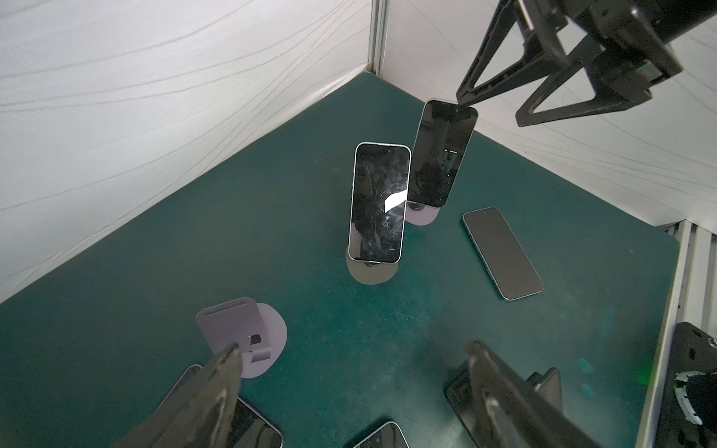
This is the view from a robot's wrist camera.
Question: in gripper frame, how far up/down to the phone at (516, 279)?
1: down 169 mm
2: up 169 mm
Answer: 1

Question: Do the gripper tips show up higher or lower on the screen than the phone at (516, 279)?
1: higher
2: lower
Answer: 2

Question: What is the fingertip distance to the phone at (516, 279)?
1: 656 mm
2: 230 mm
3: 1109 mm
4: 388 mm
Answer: 4

